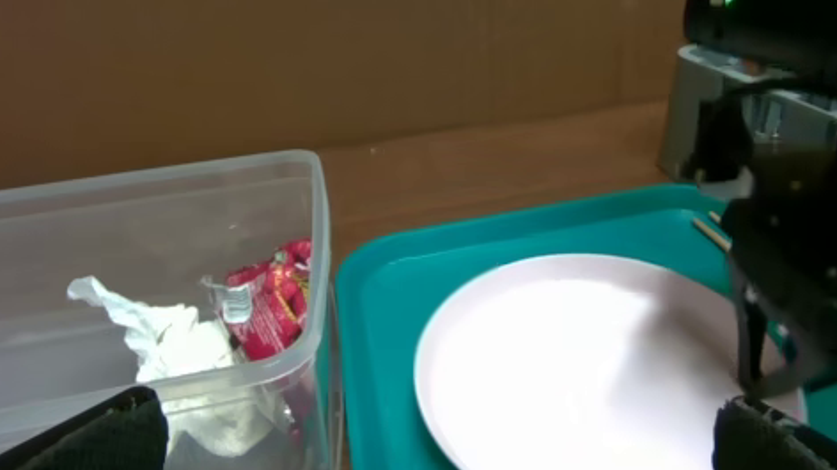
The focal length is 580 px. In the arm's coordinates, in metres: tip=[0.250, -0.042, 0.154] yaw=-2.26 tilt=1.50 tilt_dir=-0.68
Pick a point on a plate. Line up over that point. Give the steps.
Plate: pixel (577, 355)
Where the gripper would land: below the image
Offset right in the image: about 0.063 m
Offset up in the image: about 0.169 m
Image right, in the arm's axes = (cos(yaw), sin(yaw)) = (cos(-2.26), sin(-2.26)) = (-0.636, -0.772)
Image up, in the arm's axes = (-sin(yaw), cos(yaw)) = (0.772, -0.636)
Move = offset right * image right + offset up * image up = 0.063 * (-0.636, -0.772) + 0.169 * (0.772, -0.636) = (0.090, -0.156) m
Goal = tip + move = (0.250, -0.042) + (0.090, -0.156) = (0.340, -0.198) m
Length of the move = sqrt(0.090^2 + (-0.156)^2) = 0.180 m
Already lined up (within 0.02 m)? 0.180 >= 0.02, so no
